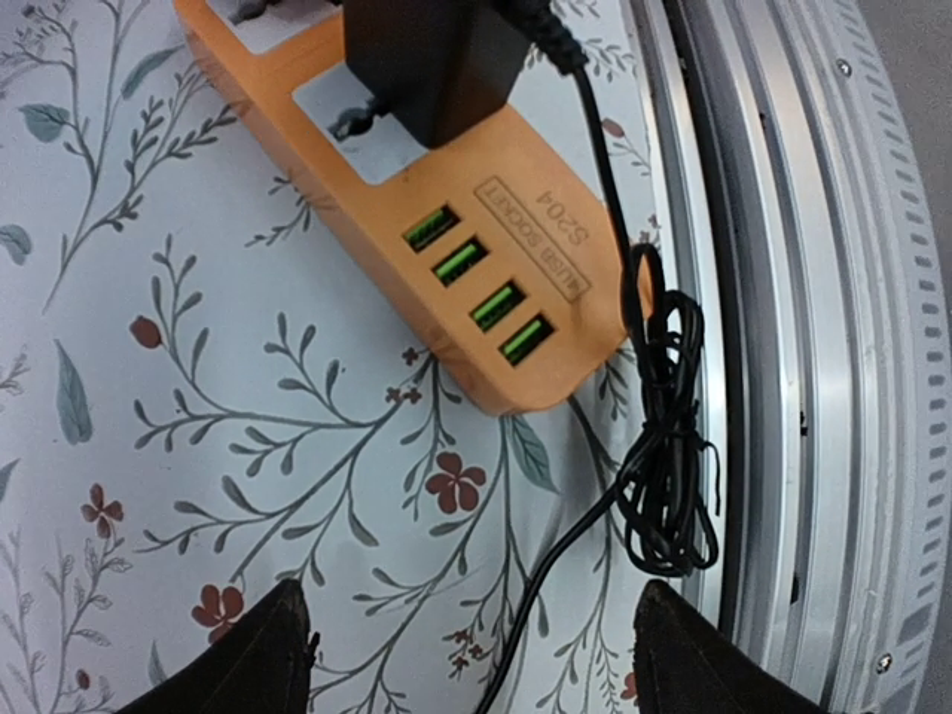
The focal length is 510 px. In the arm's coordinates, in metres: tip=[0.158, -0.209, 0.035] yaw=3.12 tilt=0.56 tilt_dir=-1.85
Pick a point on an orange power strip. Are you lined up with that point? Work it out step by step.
Orange power strip: at (487, 244)
Where the gripper would land: (451, 558)
Gap right in the picture: about 0.003 m
Gap up in the picture: about 0.076 m
Picture right, in the arm's axes = (cos(yaw), sin(yaw)) = (cos(3.12), sin(3.12)) = (-1.000, 0.022)
Picture up, in the arm's axes = (-sin(yaw), cos(yaw)) = (-0.022, -1.000)
Move = gap right * picture right + gap up * picture up = 0.003 * (-1.000, 0.022) + 0.076 * (-0.022, -1.000) = (-0.005, -0.076) m
New position = tip + move = (0.158, -0.209) + (-0.005, -0.076) = (0.153, -0.285) m
Length of the move = sqrt((-0.005)^2 + (-0.076)^2) = 0.076 m
Lined up (within 0.02 m)? 0.076 >= 0.02, so no
